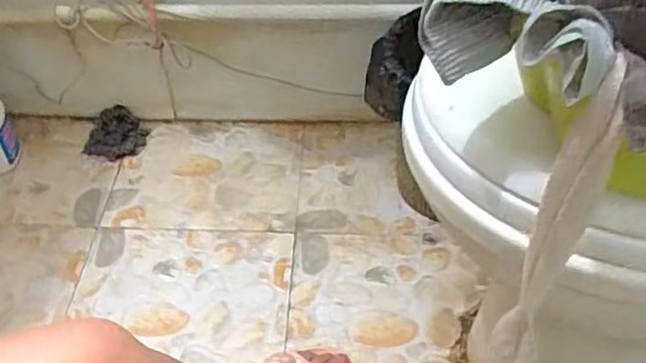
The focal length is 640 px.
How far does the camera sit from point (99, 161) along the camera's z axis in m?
1.079

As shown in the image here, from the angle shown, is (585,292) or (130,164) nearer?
(585,292)

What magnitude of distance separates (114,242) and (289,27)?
425mm

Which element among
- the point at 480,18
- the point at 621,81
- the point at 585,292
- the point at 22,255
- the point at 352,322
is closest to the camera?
the point at 621,81

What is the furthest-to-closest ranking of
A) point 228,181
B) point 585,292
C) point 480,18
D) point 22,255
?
point 228,181
point 22,255
point 585,292
point 480,18

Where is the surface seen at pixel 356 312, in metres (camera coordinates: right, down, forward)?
(0.044, 0.176, 0.860)

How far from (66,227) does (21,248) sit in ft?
0.236

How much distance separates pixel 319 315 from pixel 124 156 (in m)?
0.462

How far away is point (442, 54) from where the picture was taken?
394 millimetres

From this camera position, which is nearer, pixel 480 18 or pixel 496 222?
pixel 480 18

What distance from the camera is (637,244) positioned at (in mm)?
417

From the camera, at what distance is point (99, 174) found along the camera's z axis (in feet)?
3.442

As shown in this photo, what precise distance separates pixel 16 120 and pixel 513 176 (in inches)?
37.92

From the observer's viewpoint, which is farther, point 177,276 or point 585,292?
point 177,276

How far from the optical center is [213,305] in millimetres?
871

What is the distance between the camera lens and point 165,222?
38.64 inches

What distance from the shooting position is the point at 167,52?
3.377 feet

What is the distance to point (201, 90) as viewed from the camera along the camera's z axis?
3.619 ft

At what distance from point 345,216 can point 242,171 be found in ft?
0.658

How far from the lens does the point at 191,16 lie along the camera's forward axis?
979 mm

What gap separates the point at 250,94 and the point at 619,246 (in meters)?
0.785

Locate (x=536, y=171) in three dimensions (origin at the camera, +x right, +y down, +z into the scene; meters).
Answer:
(0.140, -0.006, 0.432)

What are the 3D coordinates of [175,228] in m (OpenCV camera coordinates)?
(-0.226, 0.072, 0.973)
